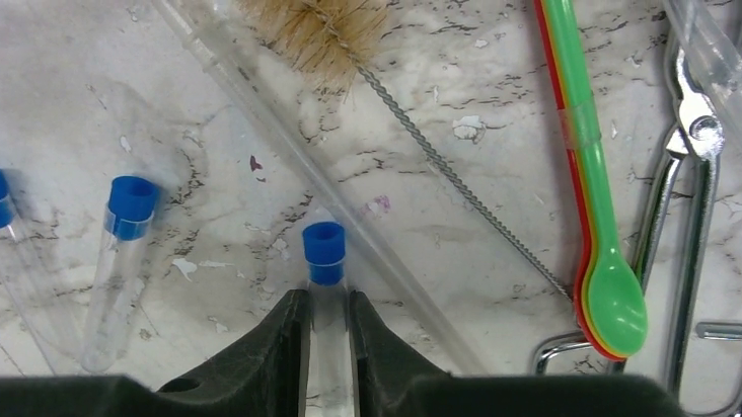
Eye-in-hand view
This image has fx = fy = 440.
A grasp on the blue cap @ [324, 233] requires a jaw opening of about 1.2 centimeters.
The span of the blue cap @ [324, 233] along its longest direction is 2.0 centimeters.
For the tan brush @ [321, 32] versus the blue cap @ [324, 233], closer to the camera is the tan brush.
